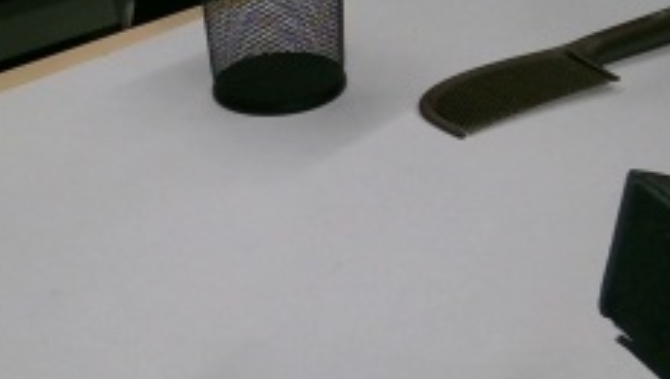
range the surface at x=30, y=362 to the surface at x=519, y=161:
0.232 m
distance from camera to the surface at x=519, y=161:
0.315 m
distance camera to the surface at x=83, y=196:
0.299 m
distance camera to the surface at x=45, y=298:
0.236 m
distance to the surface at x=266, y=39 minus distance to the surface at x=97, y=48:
-0.171 m
